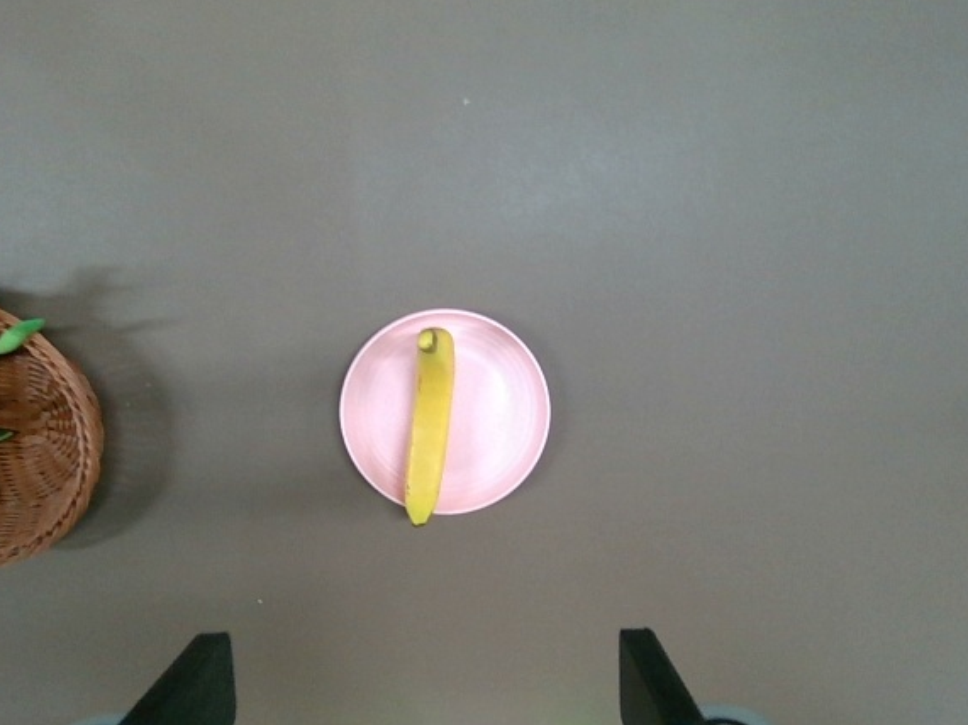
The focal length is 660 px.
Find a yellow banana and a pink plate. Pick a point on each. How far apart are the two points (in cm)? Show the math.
Yellow banana: at (429, 431), depth ≈ 60.8 cm
Pink plate: at (502, 393), depth ≈ 63.3 cm
Offset across the image ≈ 7.7 cm
Depth offset = 63.3 − 60.8 = 2.5 cm
Total distance = √(offset across the image² + depth offset²) = √(7.7² + 2.5²) = 8.1 cm
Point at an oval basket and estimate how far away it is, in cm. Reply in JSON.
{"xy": [38, 476], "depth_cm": 61.8}
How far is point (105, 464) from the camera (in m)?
0.643
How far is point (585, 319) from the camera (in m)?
0.629
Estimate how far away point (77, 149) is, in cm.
58.5
